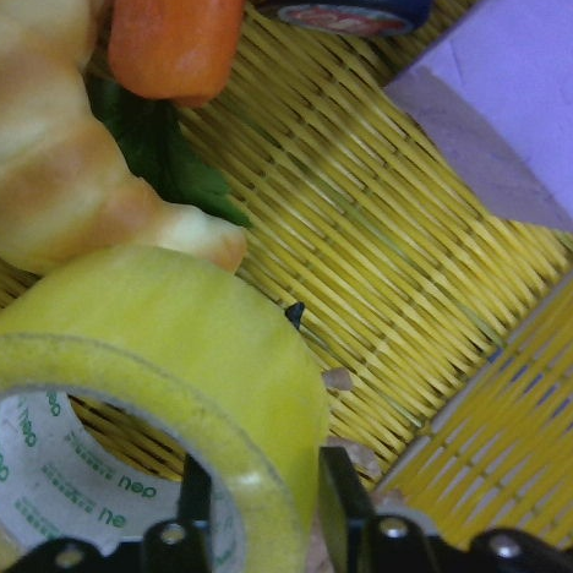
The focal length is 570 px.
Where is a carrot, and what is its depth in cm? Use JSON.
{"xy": [173, 34], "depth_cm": 15.6}
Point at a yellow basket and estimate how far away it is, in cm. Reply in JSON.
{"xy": [382, 255], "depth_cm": 20.6}
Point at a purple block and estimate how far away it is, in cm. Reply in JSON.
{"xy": [528, 109], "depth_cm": 14.1}
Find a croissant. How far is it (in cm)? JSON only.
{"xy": [25, 157], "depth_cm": 15.5}
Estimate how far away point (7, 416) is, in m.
0.170
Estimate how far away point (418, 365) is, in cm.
21.6
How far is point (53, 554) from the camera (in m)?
0.103
